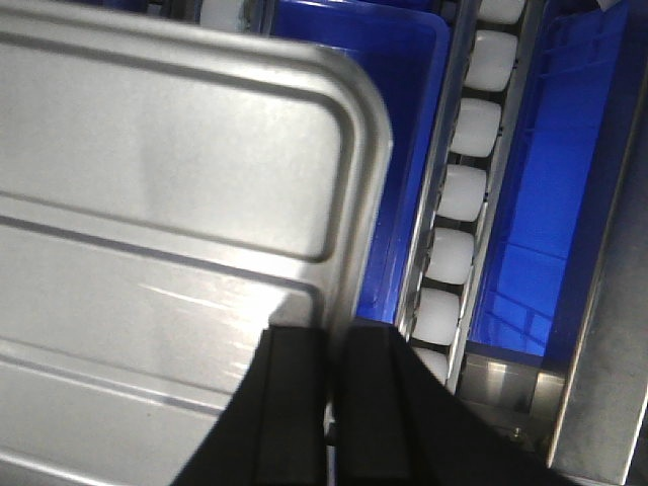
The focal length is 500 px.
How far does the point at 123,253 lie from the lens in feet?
0.408

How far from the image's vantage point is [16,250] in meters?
0.128

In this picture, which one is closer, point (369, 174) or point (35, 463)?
point (369, 174)

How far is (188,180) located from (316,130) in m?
0.033

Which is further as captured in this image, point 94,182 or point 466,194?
point 466,194

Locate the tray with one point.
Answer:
[173,182]

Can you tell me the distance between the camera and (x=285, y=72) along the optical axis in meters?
0.107

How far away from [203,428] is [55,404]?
0.137 feet

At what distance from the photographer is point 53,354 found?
134mm

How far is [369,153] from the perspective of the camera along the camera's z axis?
10.9cm

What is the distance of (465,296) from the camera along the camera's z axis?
280mm

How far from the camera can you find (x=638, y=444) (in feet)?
0.768

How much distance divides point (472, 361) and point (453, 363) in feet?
0.035

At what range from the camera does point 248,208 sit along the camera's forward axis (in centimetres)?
11.8

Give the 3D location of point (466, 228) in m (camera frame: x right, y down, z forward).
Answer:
(0.079, 0.002, 0.275)

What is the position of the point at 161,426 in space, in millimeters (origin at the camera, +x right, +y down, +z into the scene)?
(-43, 54, 134)

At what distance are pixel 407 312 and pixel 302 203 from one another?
18.3 centimetres

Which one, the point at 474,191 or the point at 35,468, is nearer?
the point at 35,468
